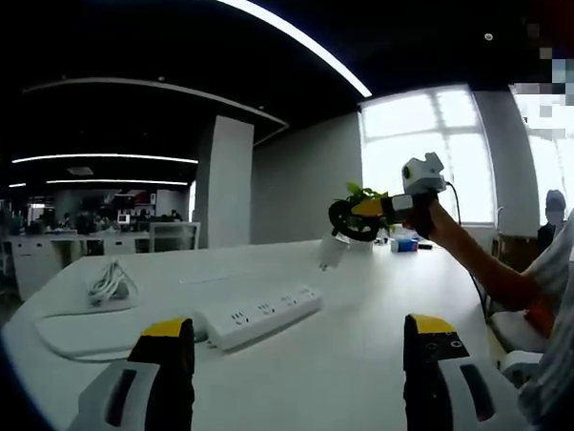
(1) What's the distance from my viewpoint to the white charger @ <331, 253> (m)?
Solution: Around 0.321 m.
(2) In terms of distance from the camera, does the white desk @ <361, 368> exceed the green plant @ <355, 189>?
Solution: no
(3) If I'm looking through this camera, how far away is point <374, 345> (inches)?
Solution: Estimated at 7.7 in.
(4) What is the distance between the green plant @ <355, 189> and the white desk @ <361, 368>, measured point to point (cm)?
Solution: Just about 104.5 cm.
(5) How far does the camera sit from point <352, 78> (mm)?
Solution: About 1838 mm.
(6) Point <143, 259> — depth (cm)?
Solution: Roughly 64.5 cm.
